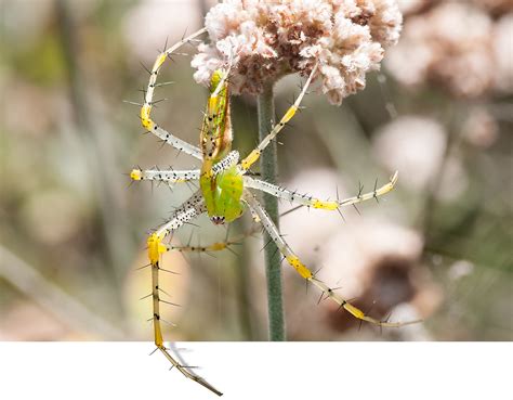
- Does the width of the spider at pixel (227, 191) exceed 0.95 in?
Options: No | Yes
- Yes
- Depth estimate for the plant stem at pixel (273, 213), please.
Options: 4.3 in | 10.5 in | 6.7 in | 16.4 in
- 6.7 in
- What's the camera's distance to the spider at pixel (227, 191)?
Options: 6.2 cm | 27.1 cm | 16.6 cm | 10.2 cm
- 16.6 cm
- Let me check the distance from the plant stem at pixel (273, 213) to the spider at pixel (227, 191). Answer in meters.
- 0.007 m
